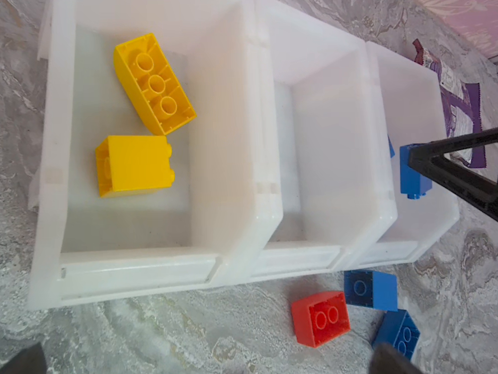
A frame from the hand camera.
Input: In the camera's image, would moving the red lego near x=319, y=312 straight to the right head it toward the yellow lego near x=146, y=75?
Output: No
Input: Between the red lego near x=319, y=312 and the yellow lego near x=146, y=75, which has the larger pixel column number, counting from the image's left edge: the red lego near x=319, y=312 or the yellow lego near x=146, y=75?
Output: The red lego
